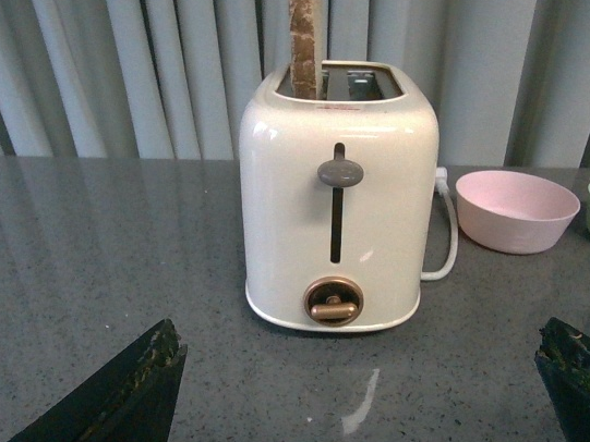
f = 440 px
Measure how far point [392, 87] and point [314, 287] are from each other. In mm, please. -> approximately 160mm
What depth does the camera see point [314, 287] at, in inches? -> approximately 10.8in
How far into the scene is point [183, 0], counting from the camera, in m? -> approximately 0.530m
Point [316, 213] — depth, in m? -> approximately 0.256m
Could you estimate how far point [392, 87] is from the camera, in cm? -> approximately 32.2cm
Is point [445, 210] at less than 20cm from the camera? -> no
